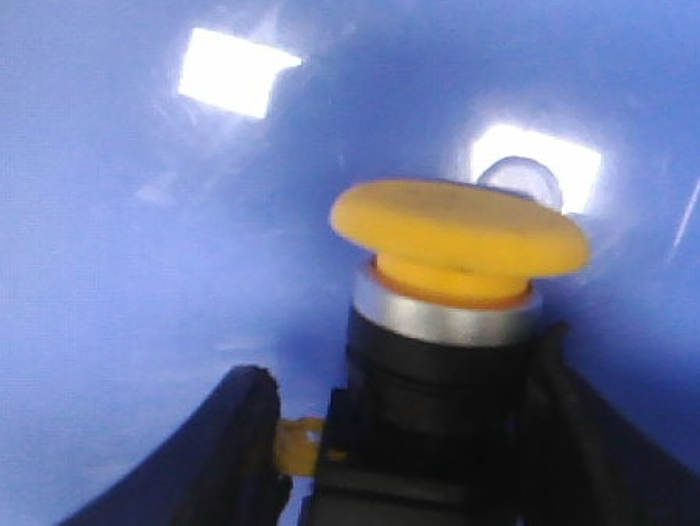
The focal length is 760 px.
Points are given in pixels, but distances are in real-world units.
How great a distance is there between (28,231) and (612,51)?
0.099m

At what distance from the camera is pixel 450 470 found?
0.351 feet

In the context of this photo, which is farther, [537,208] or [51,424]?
[51,424]

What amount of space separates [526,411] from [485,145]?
0.043m

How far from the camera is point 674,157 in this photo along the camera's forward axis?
11.9cm

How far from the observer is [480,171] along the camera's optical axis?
0.122m

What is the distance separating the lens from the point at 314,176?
0.125m

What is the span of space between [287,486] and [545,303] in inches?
1.97

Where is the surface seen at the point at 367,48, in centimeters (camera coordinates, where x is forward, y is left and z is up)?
(12.1, -0.3, 3.4)

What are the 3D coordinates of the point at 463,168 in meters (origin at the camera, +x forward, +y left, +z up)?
(0.123, -0.018, 0.015)

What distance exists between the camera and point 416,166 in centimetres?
12.3

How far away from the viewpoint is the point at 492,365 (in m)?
0.104

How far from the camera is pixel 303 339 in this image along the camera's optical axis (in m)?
0.131

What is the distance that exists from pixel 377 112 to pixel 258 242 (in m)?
0.029

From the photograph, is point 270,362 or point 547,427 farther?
point 270,362

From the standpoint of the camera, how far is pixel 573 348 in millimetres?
126

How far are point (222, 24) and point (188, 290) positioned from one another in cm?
4.4

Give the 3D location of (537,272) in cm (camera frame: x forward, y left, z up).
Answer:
(9.8, -2.4, -0.1)

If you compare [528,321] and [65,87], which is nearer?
[528,321]

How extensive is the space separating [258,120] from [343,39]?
0.062 feet

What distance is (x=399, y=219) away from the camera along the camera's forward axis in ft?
0.325
